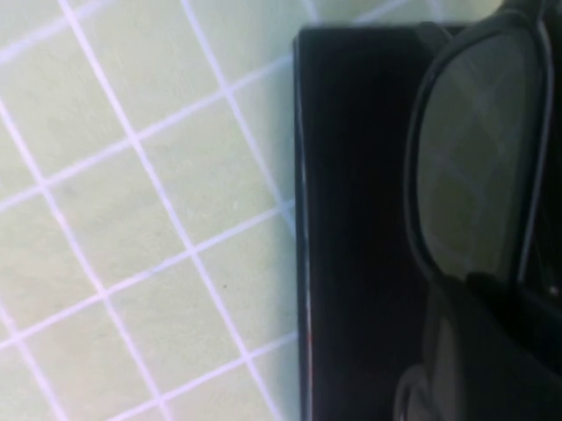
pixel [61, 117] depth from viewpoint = 8.0 inches
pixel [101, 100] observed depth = 7.9 inches
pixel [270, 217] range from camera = 8.1 inches
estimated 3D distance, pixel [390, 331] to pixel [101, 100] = 5.4 inches
